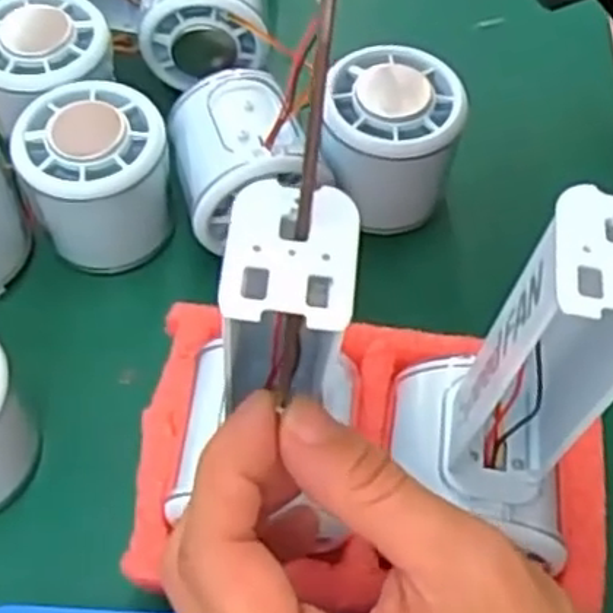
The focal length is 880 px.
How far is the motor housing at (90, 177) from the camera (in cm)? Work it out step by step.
Endpoints: (91, 80), (91, 273)
Physical size ≈ 7.6 cm
Size in the image = 273 − 80 = 193 px
Depth = focal length × physical size ÷ size in the image = 880 × 7.6 ÷ 193 = 34.7 cm
